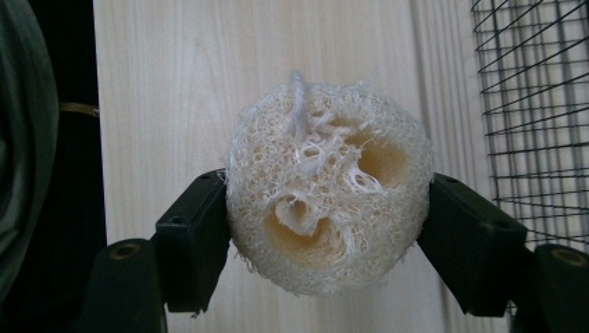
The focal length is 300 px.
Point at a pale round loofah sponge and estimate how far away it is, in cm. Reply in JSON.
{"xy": [329, 174], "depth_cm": 7.0}
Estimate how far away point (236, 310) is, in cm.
18.8
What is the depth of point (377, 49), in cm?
19.2
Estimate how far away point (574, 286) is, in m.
0.05
